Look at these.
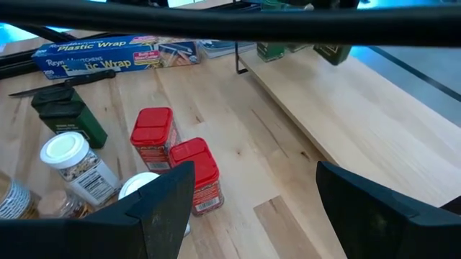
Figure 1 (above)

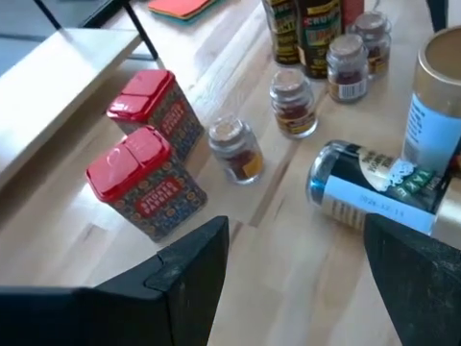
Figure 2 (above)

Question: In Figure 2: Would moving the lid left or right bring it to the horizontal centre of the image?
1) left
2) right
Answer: 2)

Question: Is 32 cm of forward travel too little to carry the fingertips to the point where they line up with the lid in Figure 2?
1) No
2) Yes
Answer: 1)

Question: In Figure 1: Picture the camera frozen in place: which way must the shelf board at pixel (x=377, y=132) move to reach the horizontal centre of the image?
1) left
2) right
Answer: 1)

